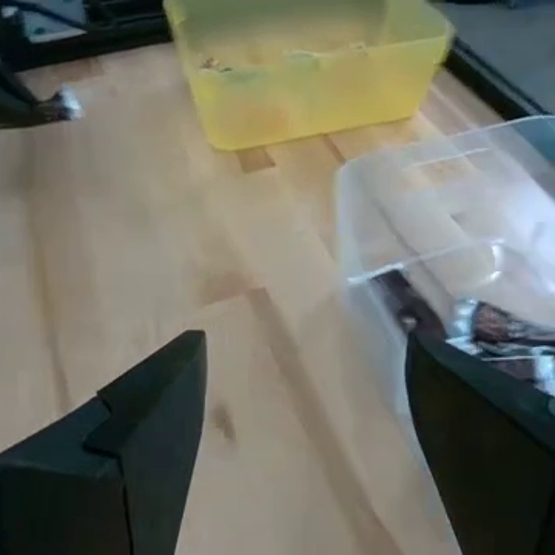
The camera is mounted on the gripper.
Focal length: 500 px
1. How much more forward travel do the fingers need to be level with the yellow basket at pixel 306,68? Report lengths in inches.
The yellow basket at pixel 306,68 is 10.1in ahead.
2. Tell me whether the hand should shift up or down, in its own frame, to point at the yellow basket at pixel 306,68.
The gripper should go up.
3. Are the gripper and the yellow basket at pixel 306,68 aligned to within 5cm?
No
